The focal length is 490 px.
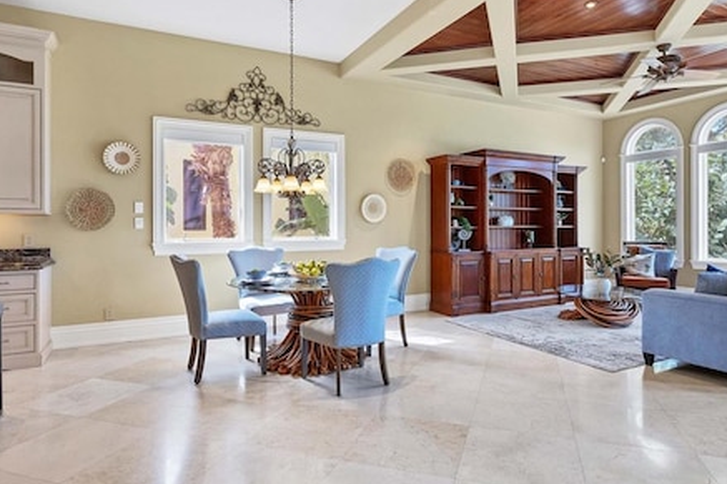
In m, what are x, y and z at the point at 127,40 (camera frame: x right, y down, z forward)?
(-2.43, -2.10, 5.08)

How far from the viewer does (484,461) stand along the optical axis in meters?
2.63

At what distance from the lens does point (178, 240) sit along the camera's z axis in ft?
17.9

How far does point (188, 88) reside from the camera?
17.6 feet

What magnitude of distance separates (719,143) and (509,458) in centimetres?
640

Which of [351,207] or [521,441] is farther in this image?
[351,207]

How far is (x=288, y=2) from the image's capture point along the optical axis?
441 cm

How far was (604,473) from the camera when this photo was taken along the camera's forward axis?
2472 millimetres

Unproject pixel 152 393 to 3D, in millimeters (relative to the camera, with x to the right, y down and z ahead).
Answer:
(-1508, 1074, 3759)

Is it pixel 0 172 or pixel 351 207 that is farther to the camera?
pixel 351 207

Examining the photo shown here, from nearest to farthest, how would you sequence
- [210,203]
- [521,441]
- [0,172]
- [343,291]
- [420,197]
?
[521,441]
[343,291]
[0,172]
[210,203]
[420,197]

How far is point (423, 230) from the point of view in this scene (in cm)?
677

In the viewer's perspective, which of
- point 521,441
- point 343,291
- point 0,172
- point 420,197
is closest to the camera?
point 521,441

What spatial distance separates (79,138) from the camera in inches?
196

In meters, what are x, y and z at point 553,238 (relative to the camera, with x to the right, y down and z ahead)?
(2.86, -0.06, 7.17)

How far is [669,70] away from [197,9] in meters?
4.65

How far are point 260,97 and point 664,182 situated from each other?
6293mm

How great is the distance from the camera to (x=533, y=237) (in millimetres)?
7366

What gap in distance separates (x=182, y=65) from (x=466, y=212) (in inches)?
162

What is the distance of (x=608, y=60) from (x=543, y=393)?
443 cm

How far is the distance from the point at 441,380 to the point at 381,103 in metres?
3.85

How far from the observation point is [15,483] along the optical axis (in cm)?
261

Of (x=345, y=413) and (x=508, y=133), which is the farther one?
(x=508, y=133)
